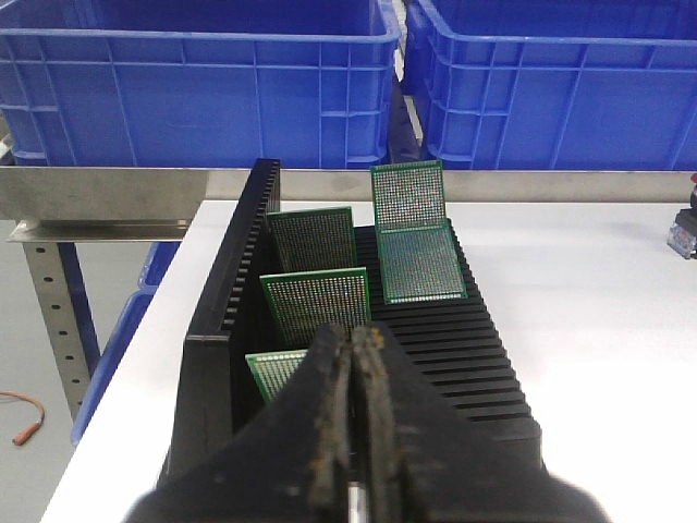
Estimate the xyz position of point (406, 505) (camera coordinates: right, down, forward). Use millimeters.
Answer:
(7, 32, 64)

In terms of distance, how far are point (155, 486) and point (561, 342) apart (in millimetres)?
287

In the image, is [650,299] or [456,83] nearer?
[650,299]

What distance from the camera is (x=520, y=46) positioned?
529 mm

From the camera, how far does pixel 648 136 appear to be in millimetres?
600

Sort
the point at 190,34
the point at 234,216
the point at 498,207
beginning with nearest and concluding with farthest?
the point at 234,216
the point at 190,34
the point at 498,207

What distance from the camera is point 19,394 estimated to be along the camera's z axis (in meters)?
1.287

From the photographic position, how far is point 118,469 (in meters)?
0.293

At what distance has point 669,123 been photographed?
590mm

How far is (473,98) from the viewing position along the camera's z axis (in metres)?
0.564

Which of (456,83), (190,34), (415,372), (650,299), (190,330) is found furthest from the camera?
(456,83)

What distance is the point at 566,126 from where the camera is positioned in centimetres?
58.7

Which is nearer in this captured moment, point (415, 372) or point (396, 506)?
point (396, 506)

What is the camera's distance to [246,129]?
1.878 ft

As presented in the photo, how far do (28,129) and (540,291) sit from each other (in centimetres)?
53.2

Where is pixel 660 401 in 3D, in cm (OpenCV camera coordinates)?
(19.9, 10.5, 34.4)

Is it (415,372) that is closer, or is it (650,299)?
(415,372)

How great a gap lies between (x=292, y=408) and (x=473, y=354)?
0.264 metres

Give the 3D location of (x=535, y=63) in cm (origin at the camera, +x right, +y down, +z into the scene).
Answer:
(18.8, -17.5, 54.2)

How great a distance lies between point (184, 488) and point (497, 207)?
58.2cm

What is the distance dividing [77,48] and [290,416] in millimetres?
538

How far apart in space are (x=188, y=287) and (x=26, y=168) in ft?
0.888

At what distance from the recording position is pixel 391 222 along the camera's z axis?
1.447 ft
